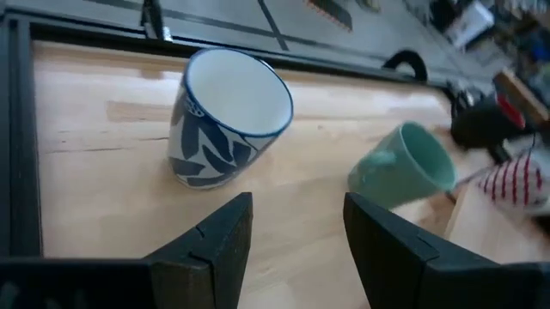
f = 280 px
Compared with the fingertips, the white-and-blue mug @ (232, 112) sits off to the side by 5.1 cm to the left.
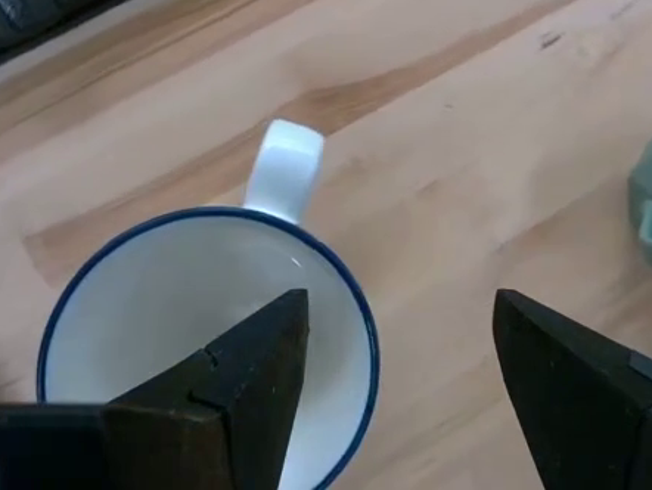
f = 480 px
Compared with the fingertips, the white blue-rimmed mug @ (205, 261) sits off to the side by 4.9 cm to the left.
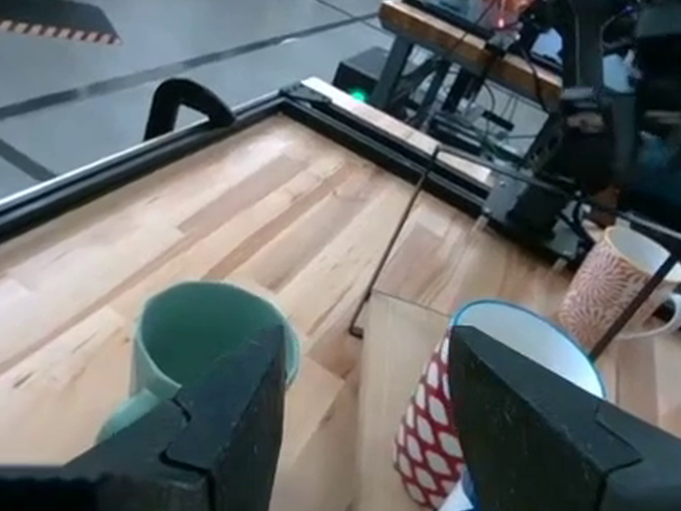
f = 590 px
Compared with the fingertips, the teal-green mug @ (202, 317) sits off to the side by 8.2 cm to the left.
